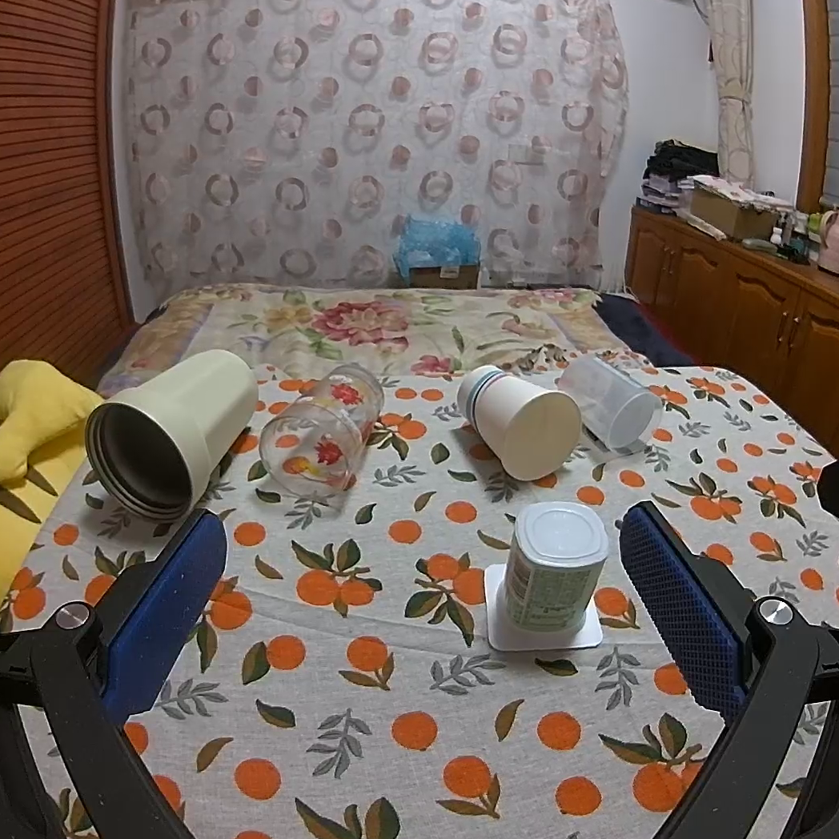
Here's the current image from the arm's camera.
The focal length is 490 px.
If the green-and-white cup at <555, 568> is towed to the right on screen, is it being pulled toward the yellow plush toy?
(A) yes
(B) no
(B) no
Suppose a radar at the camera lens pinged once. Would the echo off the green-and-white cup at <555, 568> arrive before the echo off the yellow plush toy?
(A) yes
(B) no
(A) yes
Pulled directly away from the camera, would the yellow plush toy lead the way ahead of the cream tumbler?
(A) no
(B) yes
(B) yes
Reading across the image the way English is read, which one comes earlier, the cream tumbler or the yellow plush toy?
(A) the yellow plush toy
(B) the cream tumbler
(A) the yellow plush toy
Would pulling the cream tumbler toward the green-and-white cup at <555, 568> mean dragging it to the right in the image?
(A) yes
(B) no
(A) yes
